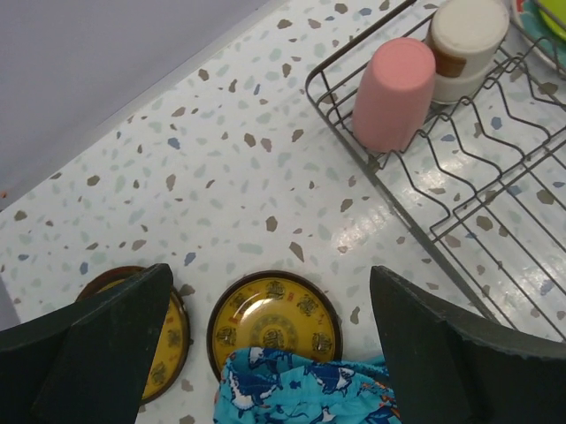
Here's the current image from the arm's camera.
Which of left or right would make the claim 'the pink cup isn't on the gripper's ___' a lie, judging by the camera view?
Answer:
right
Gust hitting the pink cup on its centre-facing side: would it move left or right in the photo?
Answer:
right
